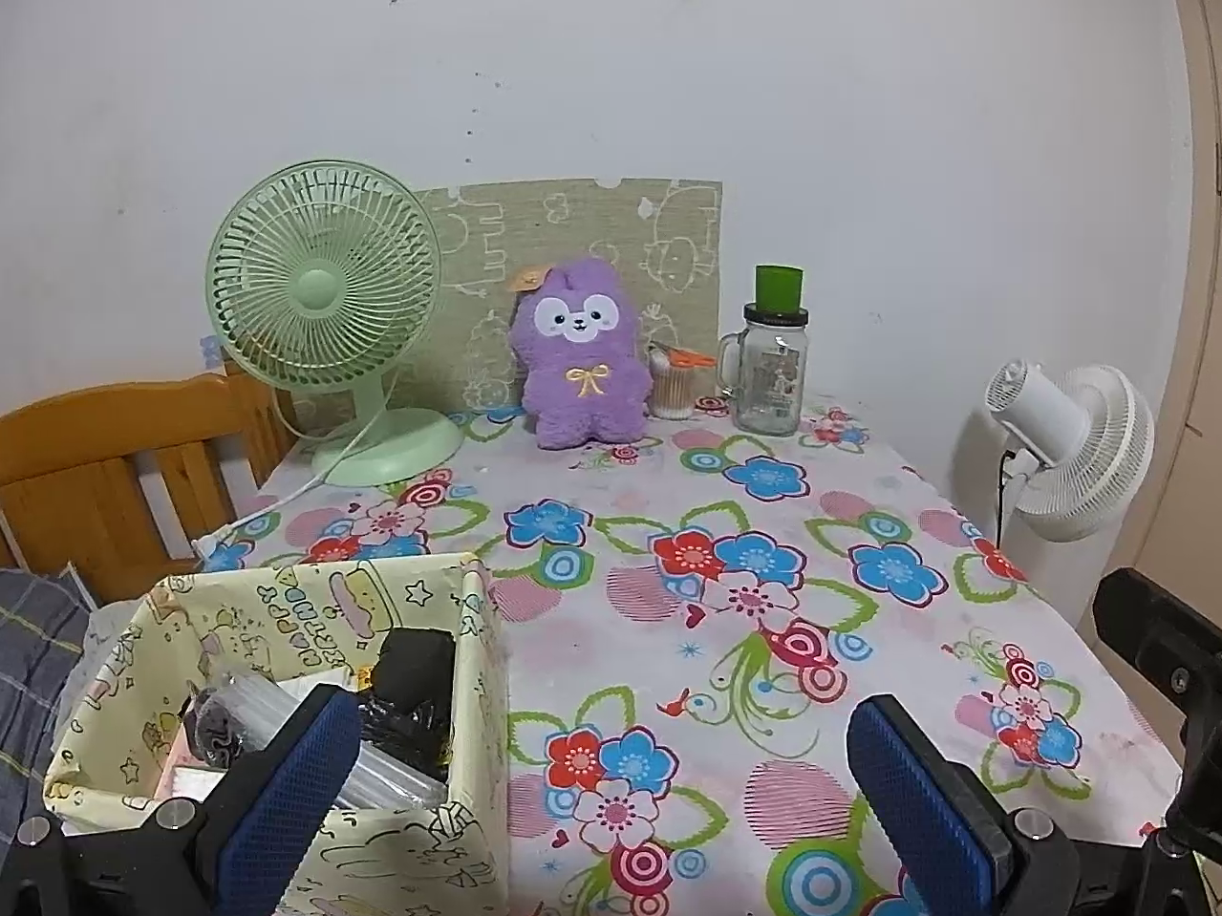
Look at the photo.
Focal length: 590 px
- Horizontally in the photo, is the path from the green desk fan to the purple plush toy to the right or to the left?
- Right.
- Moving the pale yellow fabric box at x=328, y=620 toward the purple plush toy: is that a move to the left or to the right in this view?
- Right.
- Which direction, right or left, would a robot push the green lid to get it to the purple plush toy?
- Left.
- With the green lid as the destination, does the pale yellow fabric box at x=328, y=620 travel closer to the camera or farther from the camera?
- Farther.
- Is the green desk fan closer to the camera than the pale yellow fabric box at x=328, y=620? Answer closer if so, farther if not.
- Farther.
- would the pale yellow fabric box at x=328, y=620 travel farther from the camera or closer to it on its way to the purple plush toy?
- Farther.
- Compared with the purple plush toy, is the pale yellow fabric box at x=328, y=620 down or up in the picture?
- Down.
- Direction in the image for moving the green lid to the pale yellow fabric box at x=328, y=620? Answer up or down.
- Down.
